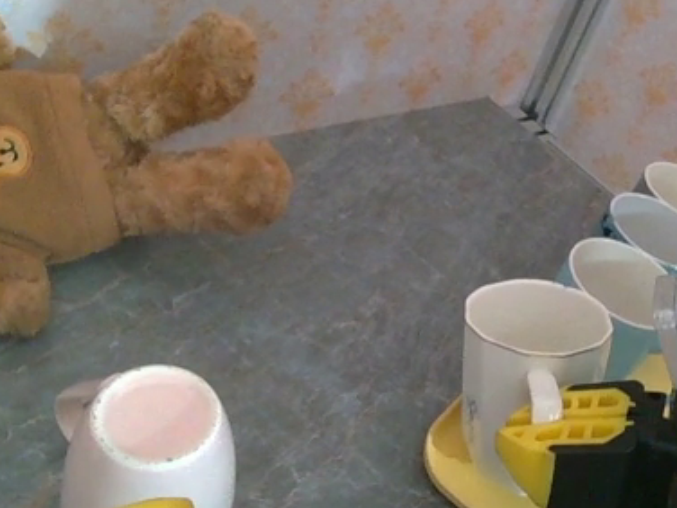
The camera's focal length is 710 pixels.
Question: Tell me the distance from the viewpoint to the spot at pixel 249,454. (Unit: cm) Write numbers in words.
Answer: Forty-two centimetres.

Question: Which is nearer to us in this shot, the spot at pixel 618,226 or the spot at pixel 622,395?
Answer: The spot at pixel 622,395.

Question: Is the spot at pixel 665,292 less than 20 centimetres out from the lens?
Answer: No.

